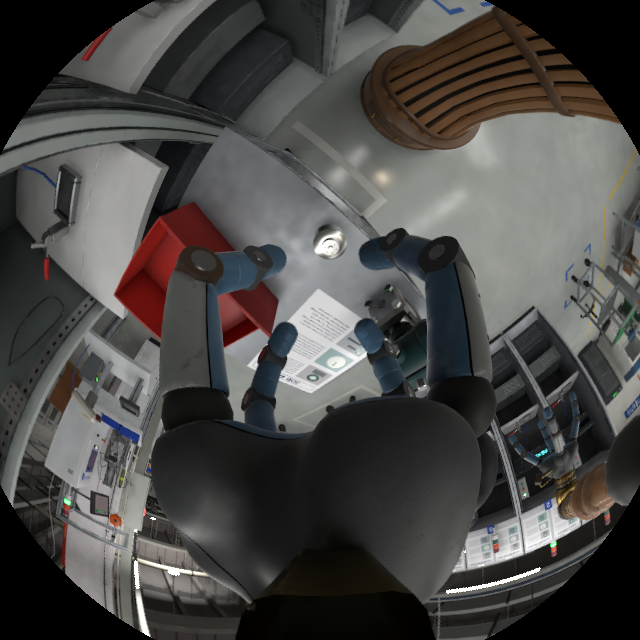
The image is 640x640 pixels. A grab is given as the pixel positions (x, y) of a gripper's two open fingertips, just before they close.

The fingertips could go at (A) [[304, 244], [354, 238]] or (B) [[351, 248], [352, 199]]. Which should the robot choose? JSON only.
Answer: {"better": "A", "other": "slips"}

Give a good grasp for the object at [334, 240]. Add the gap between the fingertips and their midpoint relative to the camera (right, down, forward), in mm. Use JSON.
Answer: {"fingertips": [[306, 244], [351, 237]], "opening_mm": 69, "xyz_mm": [14, -120, 315]}

